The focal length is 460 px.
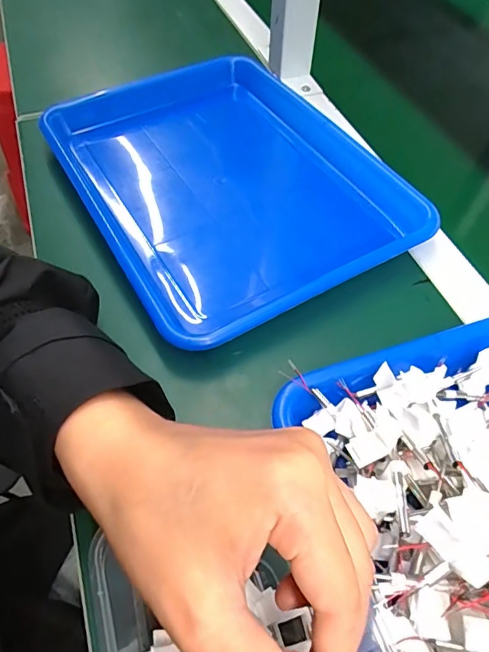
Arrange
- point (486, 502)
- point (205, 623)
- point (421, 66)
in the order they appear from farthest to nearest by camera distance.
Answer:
point (421, 66), point (486, 502), point (205, 623)

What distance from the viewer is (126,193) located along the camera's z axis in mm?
421

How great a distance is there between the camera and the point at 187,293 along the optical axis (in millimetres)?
369

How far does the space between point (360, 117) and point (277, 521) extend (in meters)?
0.74

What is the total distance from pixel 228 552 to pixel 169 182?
1.169 ft

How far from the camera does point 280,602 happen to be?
0.578 feet

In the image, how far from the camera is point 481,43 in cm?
68.8

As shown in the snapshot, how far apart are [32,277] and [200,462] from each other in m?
0.18

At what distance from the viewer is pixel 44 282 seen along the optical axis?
0.28 m

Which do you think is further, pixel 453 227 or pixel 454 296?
pixel 453 227

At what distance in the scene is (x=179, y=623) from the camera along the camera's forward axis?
141 mm

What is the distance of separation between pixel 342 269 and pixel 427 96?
567 mm

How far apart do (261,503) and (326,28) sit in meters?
0.61

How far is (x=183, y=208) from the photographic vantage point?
0.41 m

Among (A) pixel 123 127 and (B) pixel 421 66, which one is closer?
(A) pixel 123 127

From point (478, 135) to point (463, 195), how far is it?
11.8 cm

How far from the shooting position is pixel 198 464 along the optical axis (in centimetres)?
16.3

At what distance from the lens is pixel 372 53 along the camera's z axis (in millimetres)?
646

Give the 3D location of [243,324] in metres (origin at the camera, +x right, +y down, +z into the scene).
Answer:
(-0.001, -0.001, 0.317)

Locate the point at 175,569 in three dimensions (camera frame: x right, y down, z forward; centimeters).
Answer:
(-2.1, 7.6, 14.7)

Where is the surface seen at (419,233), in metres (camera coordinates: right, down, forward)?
(0.138, -0.073, 0.365)

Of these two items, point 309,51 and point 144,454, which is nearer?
point 144,454

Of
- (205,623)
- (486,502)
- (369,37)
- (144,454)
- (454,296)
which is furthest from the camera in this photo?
(369,37)
